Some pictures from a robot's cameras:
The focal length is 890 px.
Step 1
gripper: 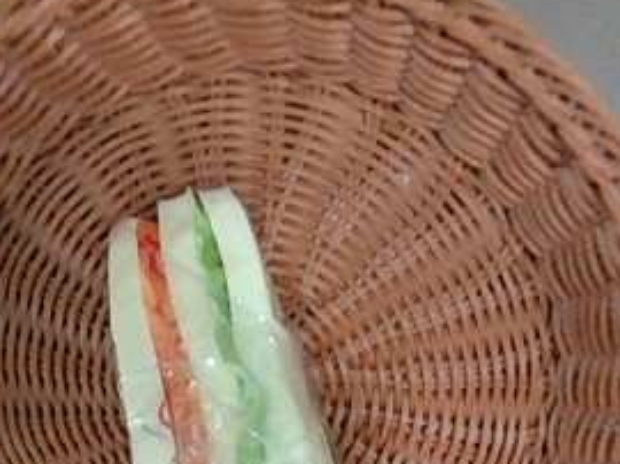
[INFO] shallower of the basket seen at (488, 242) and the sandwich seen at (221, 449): sandwich
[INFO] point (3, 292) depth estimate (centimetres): 32
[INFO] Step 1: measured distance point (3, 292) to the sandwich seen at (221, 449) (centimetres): 13
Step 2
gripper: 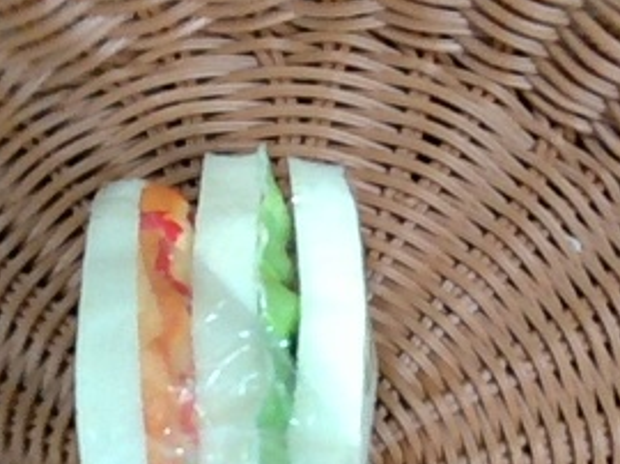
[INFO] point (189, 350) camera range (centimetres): 16
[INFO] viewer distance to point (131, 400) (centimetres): 15
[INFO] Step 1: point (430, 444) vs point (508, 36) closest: point (508, 36)
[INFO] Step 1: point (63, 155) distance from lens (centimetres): 32
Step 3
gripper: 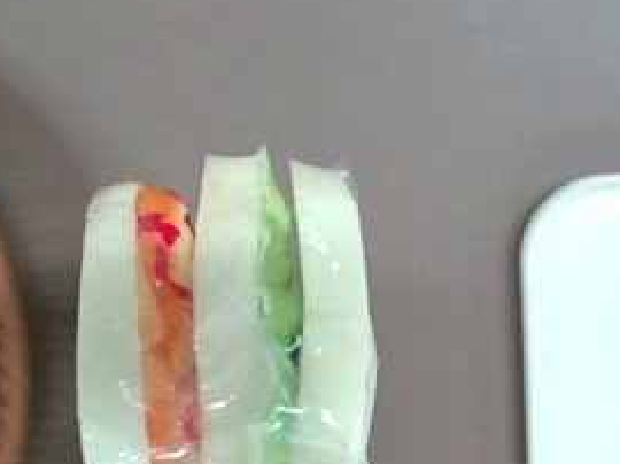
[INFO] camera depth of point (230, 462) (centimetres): 13
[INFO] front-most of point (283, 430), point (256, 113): point (283, 430)
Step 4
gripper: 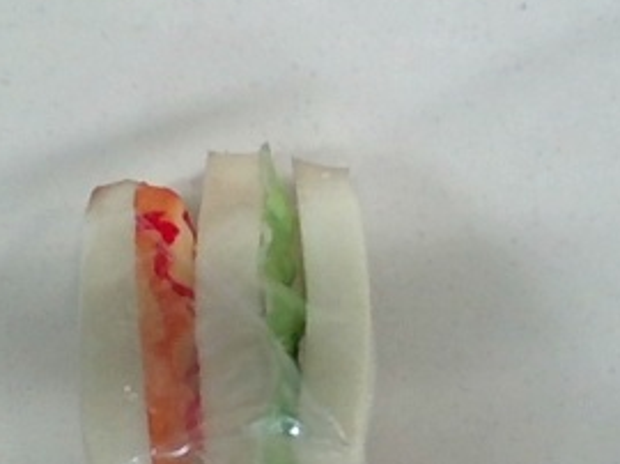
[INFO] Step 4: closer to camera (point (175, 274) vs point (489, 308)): point (175, 274)
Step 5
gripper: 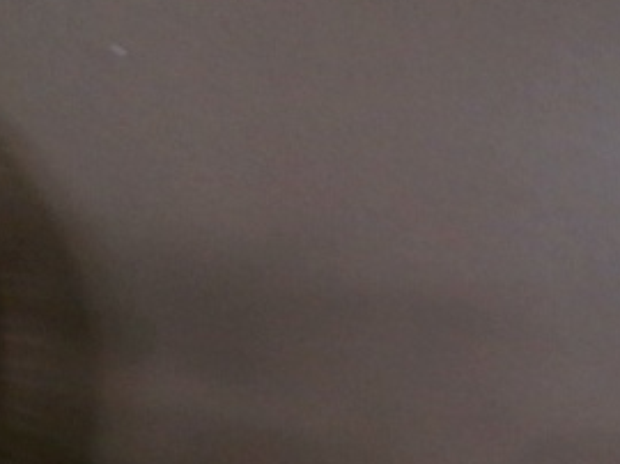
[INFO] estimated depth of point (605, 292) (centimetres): 33
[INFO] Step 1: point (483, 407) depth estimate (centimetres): 31
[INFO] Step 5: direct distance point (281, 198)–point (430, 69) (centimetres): 7
